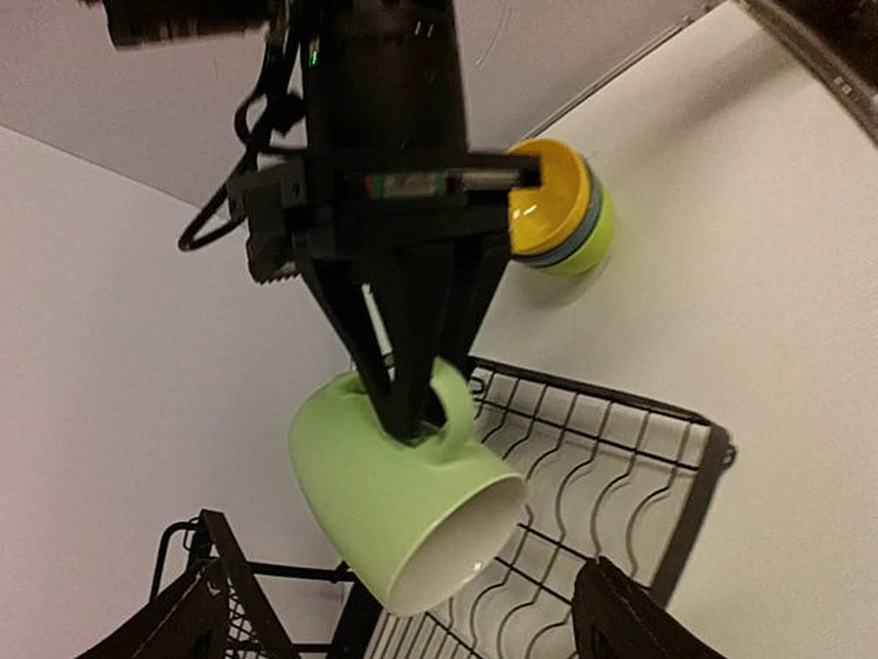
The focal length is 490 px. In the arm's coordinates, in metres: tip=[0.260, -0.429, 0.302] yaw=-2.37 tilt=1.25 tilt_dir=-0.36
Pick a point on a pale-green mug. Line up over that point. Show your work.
Pale-green mug: pixel (418, 516)
Where the gripper would land: (750, 573)
Error right in the image ≈ -0.051 m
Error up in the image ≈ 0.033 m
Image right, in the arm's axes = (cos(yaw), sin(yaw)) = (cos(-2.37), sin(-2.37)) = (-0.717, -0.697)
Image up, in the arm's axes = (-sin(yaw), cos(yaw)) = (0.697, -0.717)
Move = error right · image right + error up · image up = -0.051 · (-0.717, -0.697) + 0.033 · (0.697, -0.717) = (0.060, 0.012) m
Target = tip + move = (0.260, -0.429) + (0.060, 0.012) = (0.320, -0.417) m
Distance to move = √(0.060² + 0.012²) = 0.061 m
Lined up to begin with (within 0.02 m)? 0.061 ≥ 0.02, so no
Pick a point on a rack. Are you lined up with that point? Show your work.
Rack: pixel (623, 470)
Where the gripper would land: (750, 573)
Error right in the image ≈ -0.078 m
Error up in the image ≈ 0.099 m
Image right, in the arm's axes = (cos(yaw), sin(yaw)) = (cos(-2.37), sin(-2.37)) = (-0.717, -0.697)
Image up, in the arm's axes = (-sin(yaw), cos(yaw)) = (0.697, -0.717)
Move = error right · image right + error up · image up = -0.078 · (-0.717, -0.697) + 0.099 · (0.697, -0.717) = (0.125, -0.017) m
Target = tip + move = (0.260, -0.429) + (0.125, -0.017) = (0.385, -0.446) m
Distance to move = √(0.125² + (-0.017)²) = 0.126 m
Lined up (within 0.02 m)? 0.126 ≥ 0.02, so no
